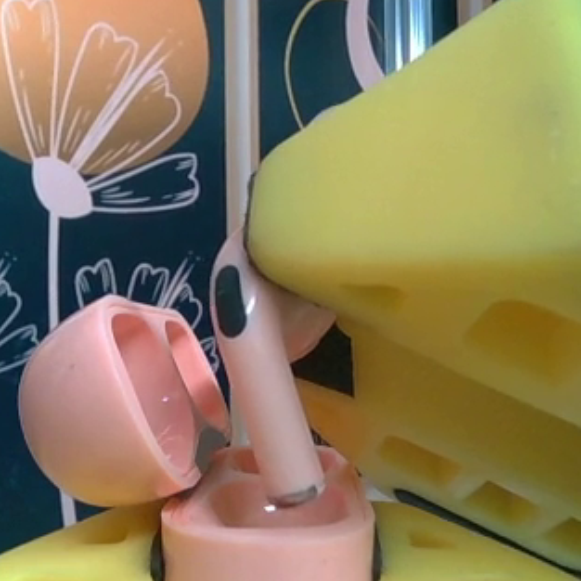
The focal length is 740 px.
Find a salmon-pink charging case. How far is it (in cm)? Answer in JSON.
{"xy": [123, 416], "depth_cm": 6.6}
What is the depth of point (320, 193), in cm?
7.2
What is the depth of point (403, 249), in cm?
6.4
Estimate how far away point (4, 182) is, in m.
0.530
